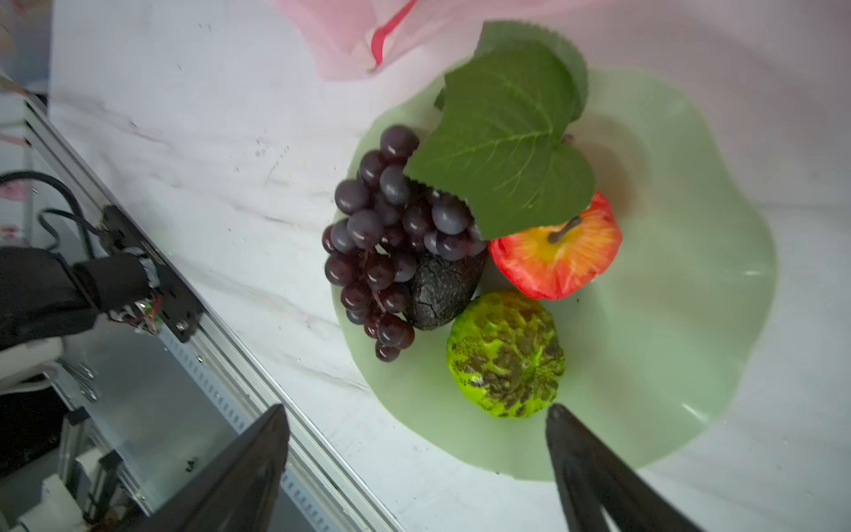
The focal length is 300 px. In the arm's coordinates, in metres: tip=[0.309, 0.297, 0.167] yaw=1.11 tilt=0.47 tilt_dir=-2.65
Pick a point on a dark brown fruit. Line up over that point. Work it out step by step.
Dark brown fruit: pixel (442, 290)
Spot straight below the gripper: (471, 310)
Offset right in the picture ≈ -0.018 m
Offset up in the picture ≈ 0.011 m
Picture right, in the arm's axes = (cos(yaw), sin(yaw)) = (cos(1.11), sin(1.11)) = (0.445, 0.896)
Picture up, in the arm's axes = (-sin(yaw), cos(yaw)) = (-0.896, 0.445)
Move = offset right × picture right + offset up × picture up = -0.018 × (0.445, 0.896) + 0.011 × (-0.896, 0.445) = (-0.018, -0.011) m
New position = tip + move = (0.309, 0.297) + (-0.018, -0.011) = (0.291, 0.286) m
Length of the move = √((-0.018)² + (-0.011)²) = 0.021 m
Lined up before moving (within 0.02 m)? 0.021 ≥ 0.02, so no
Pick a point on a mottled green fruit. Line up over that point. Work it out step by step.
Mottled green fruit: pixel (506, 355)
Spot straight below the gripper: (471, 310)
Offset right in the picture ≈ 0.022 m
Offset up in the picture ≈ -0.018 m
Picture right, in the arm's axes = (cos(yaw), sin(yaw)) = (cos(1.11), sin(1.11)) = (0.445, 0.896)
Picture up, in the arm's axes = (-sin(yaw), cos(yaw)) = (-0.896, 0.445)
Move = offset right × picture right + offset up × picture up = 0.022 × (0.445, 0.896) + (-0.018) × (-0.896, 0.445) = (0.026, 0.012) m
New position = tip + move = (0.309, 0.297) + (0.026, 0.012) = (0.335, 0.309) m
Length of the move = √(0.026² + 0.012²) = 0.029 m
Lined up before moving (within 0.02 m)? 0.029 ≥ 0.02, so no
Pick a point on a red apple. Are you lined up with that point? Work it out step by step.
Red apple: pixel (557, 262)
Spot straight below the gripper: (471, 310)
Offset right in the picture ≈ 0.044 m
Offset up in the picture ≈ 0.035 m
Picture right, in the arm's axes = (cos(yaw), sin(yaw)) = (cos(1.11), sin(1.11)) = (0.445, 0.896)
Picture up, in the arm's axes = (-sin(yaw), cos(yaw)) = (-0.896, 0.445)
Move = offset right × picture right + offset up × picture up = 0.044 × (0.445, 0.896) + 0.035 × (-0.896, 0.445) = (-0.012, 0.055) m
New position = tip + move = (0.309, 0.297) + (-0.012, 0.055) = (0.297, 0.352) m
Length of the move = √((-0.012)² + 0.055²) = 0.056 m
Lined up (within 0.02 m)? 0.056 ≥ 0.02, so no
